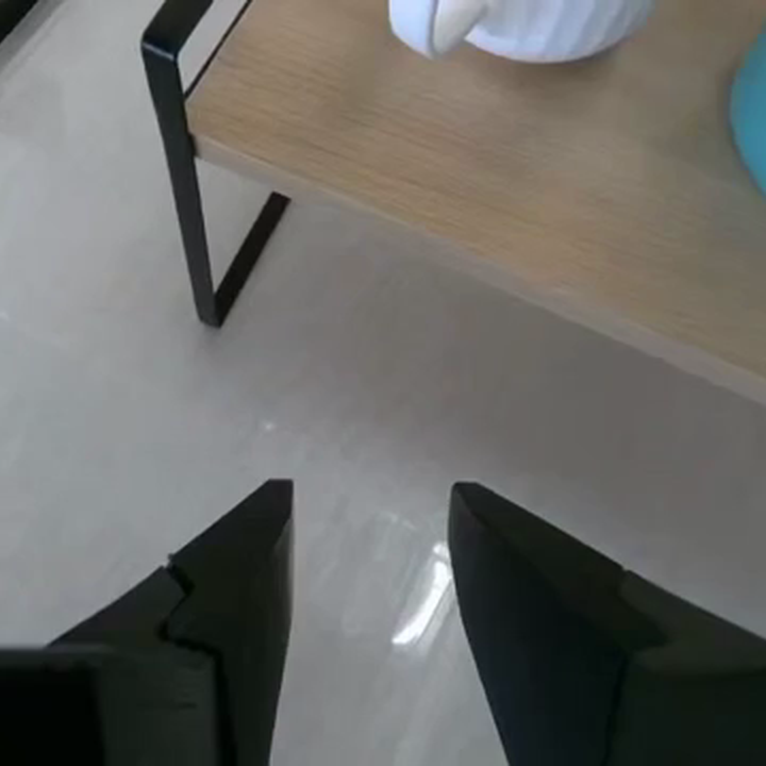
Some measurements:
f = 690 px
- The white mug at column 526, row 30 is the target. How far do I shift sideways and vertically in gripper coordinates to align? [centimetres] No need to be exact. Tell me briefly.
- It's 5 centimetres right and 9 centimetres up.
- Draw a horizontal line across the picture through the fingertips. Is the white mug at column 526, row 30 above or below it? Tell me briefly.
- The white mug at column 526, row 30 appears above the fingertips in the picture.
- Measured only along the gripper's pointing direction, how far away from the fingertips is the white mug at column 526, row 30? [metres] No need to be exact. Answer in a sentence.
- To be level with the white mug at column 526, row 30, the gripper must still advance 0.13 metres.
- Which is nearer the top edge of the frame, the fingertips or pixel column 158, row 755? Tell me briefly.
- The fingertips are closer to the top edge than pixel column 158, row 755.
